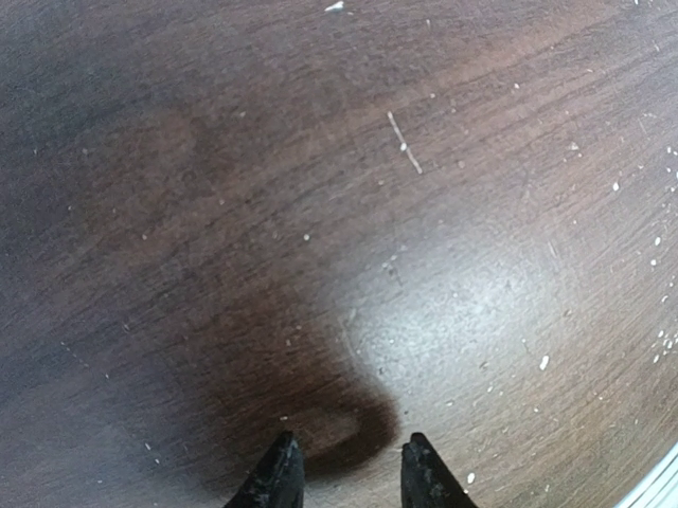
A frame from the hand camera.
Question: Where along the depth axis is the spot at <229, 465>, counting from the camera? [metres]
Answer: 0.092 metres

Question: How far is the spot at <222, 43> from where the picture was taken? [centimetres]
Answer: 7.7 centimetres

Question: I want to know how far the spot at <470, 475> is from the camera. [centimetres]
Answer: 11.1 centimetres

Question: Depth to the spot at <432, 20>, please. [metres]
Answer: 0.087 metres

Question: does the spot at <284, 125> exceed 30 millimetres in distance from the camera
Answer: yes

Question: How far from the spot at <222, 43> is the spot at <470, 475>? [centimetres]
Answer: 16.0 centimetres

